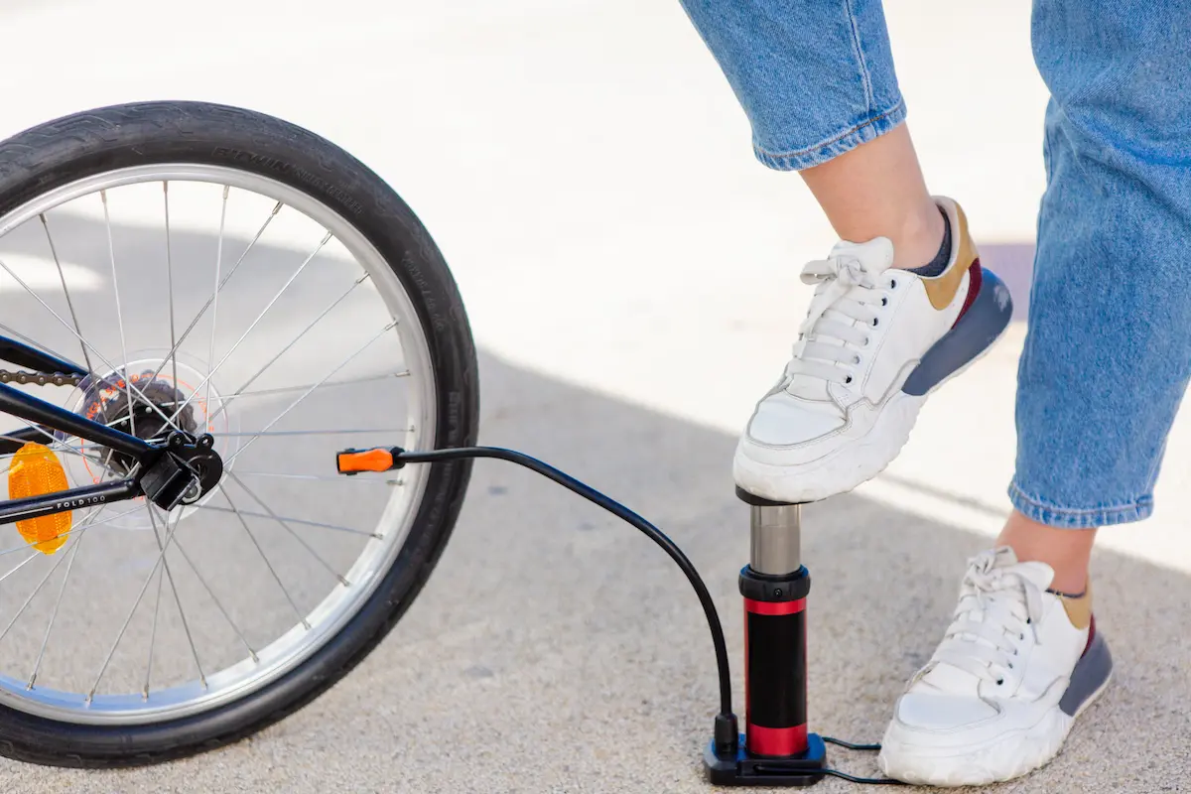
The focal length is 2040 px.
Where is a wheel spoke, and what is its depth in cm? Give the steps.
Pixel: (119, 315)
Endpoints: (102, 191), (133, 434)
Span in the image = √((133 − 102)² + (434 − 191)²) = 245 px
Real span ≈ 18.0 cm
Distance = focal length × real span ÷ span in the image = 2040 × 18.0 ÷ 245 = 149.9 cm
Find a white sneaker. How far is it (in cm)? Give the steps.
Pixel: (865, 364)
Endpoints: (756, 495), (971, 240)
Span in the image = √((971 − 756)² + (495 − 240)²) = 334 px
Real span ≈ 25.3 cm
Distance = focal length × real span ÷ span in the image = 2040 × 25.3 ÷ 334 = 154.5 cm
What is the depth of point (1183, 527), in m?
2.001
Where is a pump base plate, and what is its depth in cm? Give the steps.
Pixel: (766, 767)
Endpoints: (707, 769), (826, 763)
Span in the image = √((826 − 707)² + (769 − 763)²) = 119 px
Real span ≈ 9.2 cm
Distance = focal length × real span ÷ span in the image = 2040 × 9.2 ÷ 119 = 157.7 cm
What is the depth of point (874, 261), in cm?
154.7
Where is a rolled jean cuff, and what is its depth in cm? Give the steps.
Pixel: (833, 142)
Endpoints: (763, 165), (904, 115)
Span in the image = √((904 − 763)² + (165 − 115)²) = 150 px
Real span ≈ 11.0 cm
Distance = focal length × real span ÷ span in the image = 2040 × 11.0 ÷ 150 = 149.6 cm
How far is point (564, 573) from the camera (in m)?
1.975
